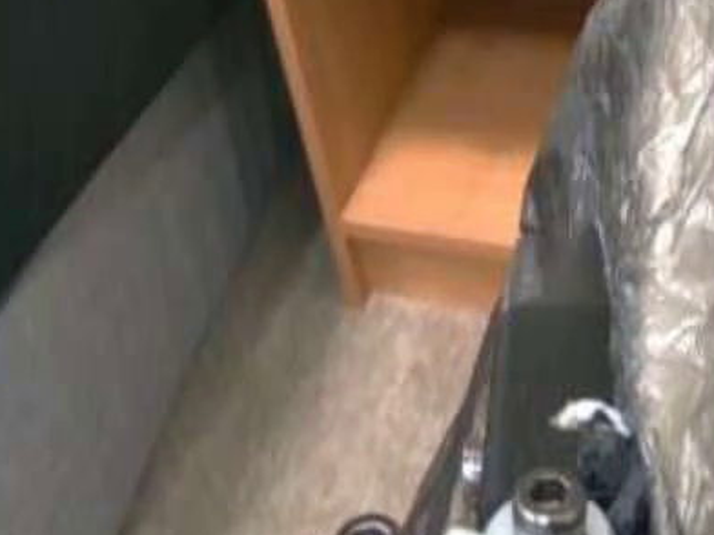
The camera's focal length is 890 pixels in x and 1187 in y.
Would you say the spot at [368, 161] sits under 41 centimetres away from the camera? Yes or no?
No.
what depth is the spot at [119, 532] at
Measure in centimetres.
It's 64.0 centimetres away.
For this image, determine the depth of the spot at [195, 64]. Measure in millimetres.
The spot at [195, 64] sits about 671 millimetres away.
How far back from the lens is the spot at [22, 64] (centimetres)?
The depth is 49.0 centimetres.
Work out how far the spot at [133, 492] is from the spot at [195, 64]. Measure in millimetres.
About 229 millimetres apart.
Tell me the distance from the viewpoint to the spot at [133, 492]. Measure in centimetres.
I'd estimate 65.5 centimetres.
